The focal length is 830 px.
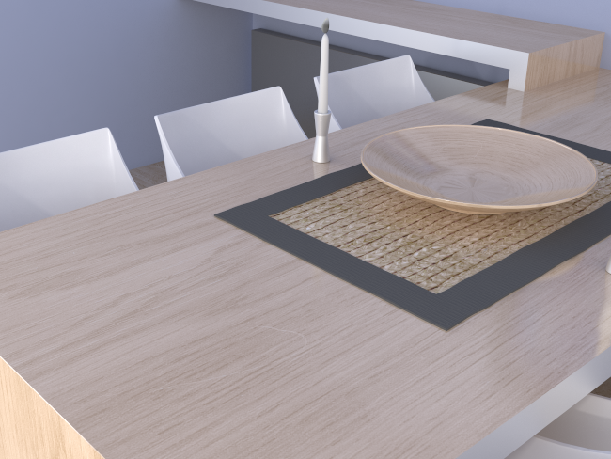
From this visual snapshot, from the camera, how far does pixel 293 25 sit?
12.9ft

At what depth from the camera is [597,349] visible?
1.33 metres

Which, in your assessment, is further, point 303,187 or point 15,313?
point 303,187

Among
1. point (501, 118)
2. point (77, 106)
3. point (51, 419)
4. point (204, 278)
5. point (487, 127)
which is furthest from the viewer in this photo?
point (77, 106)

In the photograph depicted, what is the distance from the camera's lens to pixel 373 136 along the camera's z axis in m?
2.22

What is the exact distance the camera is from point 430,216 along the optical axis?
1754 millimetres

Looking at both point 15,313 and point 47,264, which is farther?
point 47,264

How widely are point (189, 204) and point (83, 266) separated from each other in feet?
1.10

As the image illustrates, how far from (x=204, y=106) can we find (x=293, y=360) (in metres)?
1.17

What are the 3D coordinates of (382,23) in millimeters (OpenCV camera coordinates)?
(271, -730, 2960)

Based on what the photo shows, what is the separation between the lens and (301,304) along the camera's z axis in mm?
1419

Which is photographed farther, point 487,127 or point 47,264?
point 487,127

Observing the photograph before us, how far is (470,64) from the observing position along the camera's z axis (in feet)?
10.8

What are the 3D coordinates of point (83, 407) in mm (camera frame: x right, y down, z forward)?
(-308, 247, 1146)

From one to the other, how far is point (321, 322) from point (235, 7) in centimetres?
242

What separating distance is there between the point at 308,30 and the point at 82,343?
2.84 meters

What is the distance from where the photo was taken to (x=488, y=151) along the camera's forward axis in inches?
78.4

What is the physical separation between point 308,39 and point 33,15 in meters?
1.27

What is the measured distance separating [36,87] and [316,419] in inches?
106

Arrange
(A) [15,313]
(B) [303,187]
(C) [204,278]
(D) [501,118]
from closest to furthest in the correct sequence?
(A) [15,313] < (C) [204,278] < (B) [303,187] < (D) [501,118]

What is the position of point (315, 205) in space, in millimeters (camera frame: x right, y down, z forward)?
(20, -52, 1793)

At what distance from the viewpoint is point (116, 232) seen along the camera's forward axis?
1.65m

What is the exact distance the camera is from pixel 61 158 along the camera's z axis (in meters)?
1.99
